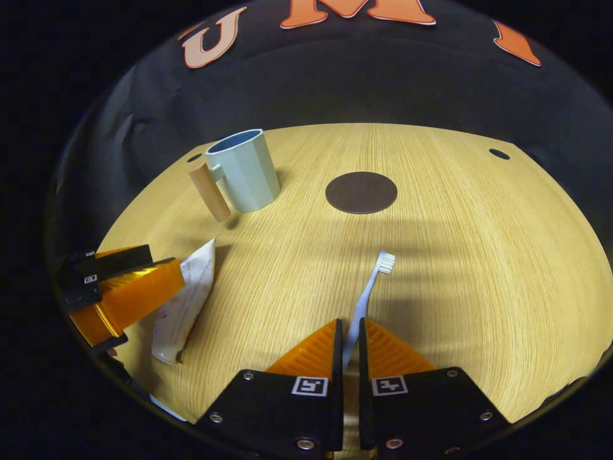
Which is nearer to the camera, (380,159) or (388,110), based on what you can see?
(380,159)

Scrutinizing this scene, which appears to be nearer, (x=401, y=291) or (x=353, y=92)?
(x=401, y=291)

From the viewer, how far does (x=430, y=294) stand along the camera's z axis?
5.24 inches

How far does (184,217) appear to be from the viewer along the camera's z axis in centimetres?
29.1

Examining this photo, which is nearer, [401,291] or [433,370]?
[433,370]

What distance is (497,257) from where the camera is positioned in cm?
13.4

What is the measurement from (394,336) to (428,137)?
44.8 centimetres

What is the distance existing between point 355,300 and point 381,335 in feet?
0.146

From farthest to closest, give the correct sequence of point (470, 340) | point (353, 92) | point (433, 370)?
point (353, 92) > point (470, 340) > point (433, 370)

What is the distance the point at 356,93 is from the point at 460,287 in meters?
0.522

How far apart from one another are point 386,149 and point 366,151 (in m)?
0.038

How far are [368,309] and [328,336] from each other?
4.4cm

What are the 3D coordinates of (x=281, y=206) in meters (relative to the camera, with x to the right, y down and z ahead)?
(-0.032, -0.032, 0.250)

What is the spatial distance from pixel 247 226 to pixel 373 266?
15.1 cm

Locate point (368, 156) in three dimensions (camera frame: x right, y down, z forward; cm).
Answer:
(9.6, -13.8, 30.6)

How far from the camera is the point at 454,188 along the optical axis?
21.5 centimetres

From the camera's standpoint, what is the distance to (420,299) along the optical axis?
13.3cm

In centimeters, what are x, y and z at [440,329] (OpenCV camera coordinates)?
(9.5, 8.5, 11.0)

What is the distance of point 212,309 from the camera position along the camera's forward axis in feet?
0.544

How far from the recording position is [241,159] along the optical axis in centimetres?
19.8

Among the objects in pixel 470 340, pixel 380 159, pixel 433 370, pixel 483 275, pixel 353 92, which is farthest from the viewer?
pixel 353 92

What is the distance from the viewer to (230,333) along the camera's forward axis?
14.6 centimetres

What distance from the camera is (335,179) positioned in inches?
10.48
